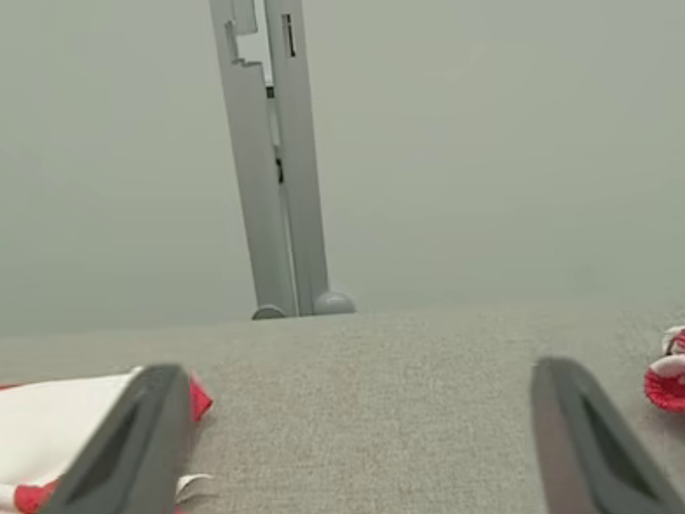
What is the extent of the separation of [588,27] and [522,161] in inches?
4.88

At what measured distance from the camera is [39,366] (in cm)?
46.4

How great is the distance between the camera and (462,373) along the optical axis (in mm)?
419

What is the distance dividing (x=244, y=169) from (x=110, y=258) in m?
0.157

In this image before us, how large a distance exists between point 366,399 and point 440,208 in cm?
42.4

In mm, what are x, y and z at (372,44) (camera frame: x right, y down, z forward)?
(25, -181, 750)

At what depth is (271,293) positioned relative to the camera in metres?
0.828

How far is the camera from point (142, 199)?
2.600 ft

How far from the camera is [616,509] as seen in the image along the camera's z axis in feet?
0.272

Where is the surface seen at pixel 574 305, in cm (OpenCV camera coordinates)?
(13.1, 2.8, 49.1)

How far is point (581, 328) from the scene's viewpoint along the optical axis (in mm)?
461

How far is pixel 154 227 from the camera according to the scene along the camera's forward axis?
803 millimetres

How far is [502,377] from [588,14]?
434 millimetres

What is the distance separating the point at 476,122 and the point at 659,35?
0.166 m

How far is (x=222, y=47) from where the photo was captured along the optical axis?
747 millimetres

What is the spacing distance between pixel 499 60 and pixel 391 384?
423mm

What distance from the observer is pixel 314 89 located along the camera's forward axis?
2.511 ft

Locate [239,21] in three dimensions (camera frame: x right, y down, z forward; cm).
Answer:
(-8.8, -19.8, 74.1)
